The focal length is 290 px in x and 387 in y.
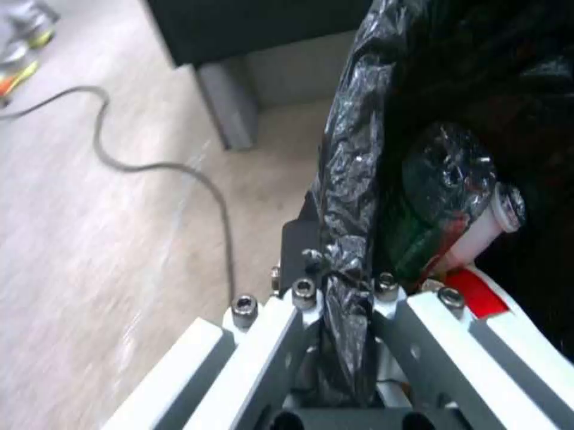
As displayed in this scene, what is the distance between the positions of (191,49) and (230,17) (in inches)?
3.81

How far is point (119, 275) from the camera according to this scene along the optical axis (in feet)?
1.888

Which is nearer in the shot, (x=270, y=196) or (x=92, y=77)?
(x=270, y=196)

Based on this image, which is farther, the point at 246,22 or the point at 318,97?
the point at 318,97

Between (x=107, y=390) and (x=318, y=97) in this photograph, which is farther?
(x=318, y=97)

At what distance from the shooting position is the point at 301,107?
2.283 feet

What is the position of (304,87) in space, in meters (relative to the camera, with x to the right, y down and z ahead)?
(0.043, -0.231, 0.679)

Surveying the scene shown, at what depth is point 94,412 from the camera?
17.69 inches

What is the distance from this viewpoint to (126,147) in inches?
31.14

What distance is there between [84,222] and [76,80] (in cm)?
66.5

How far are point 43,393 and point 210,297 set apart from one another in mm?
303

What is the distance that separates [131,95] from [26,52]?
698mm

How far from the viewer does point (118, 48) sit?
115.1 centimetres

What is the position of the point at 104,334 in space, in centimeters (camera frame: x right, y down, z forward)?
(-32.3, 15.4, 51.4)

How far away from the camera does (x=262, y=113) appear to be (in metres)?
0.717

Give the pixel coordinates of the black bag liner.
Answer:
[350, 197]

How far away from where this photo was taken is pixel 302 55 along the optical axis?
62.8 cm

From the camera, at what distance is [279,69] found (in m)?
0.652
